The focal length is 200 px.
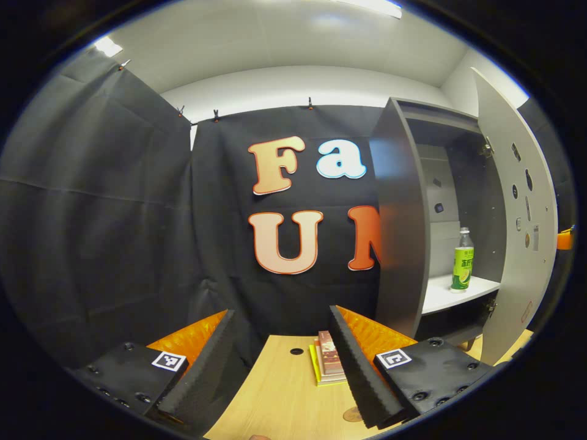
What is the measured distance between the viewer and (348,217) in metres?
0.878

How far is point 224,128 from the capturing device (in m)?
1.019

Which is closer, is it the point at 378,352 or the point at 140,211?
the point at 378,352

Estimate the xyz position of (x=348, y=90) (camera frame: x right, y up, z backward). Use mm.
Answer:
(514, 1303, -1336)

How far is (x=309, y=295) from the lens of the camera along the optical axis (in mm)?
875

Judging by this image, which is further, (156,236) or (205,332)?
(156,236)

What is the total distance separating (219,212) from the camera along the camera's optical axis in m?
0.955

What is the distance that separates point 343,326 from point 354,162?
0.943m

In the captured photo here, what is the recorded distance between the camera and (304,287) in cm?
88.4

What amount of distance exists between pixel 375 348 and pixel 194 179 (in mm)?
1076

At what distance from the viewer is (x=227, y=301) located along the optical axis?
35.13 inches

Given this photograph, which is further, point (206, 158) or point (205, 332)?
point (206, 158)

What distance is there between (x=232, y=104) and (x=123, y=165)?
103.0cm

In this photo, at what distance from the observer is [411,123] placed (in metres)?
0.486

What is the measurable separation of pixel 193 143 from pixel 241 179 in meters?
0.415

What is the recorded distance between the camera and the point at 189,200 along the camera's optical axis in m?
0.896

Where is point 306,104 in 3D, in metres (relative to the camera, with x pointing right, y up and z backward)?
(0.100, 0.851, -1.061)
